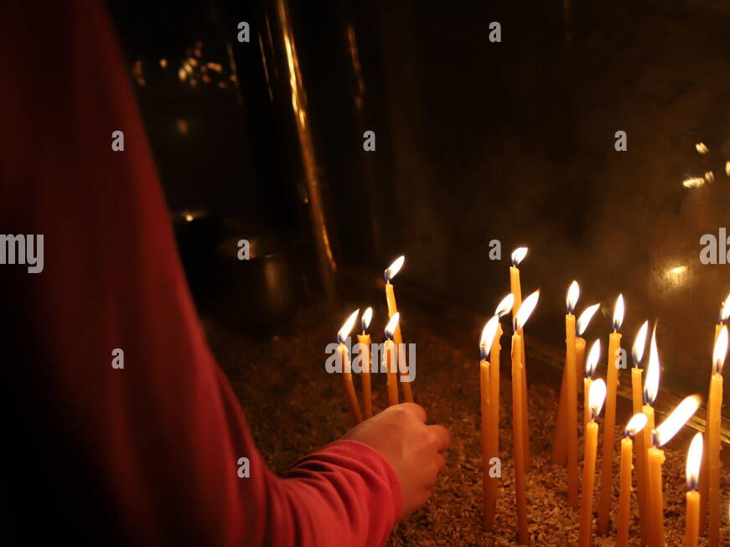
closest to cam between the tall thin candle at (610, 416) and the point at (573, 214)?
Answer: tall thin candle at (610, 416)
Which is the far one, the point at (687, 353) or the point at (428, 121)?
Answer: point at (428, 121)
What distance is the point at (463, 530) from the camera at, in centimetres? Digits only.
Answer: 89.0
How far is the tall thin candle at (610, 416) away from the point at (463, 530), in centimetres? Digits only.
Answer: 15.9
